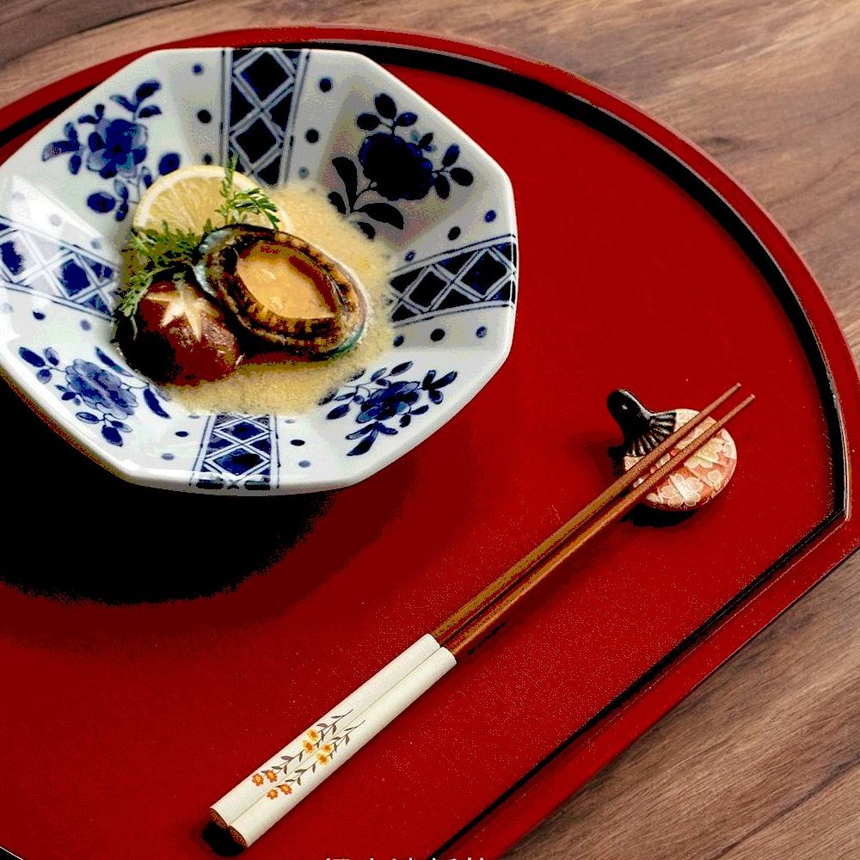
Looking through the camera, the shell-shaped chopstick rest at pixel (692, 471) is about 46 centimeters away.
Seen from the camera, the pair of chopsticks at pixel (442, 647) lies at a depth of 43 centimeters.
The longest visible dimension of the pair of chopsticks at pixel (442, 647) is 19 centimeters.
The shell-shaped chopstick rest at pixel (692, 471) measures 3 centimeters across.
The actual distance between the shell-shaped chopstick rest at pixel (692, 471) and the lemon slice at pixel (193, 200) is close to 18 centimeters.
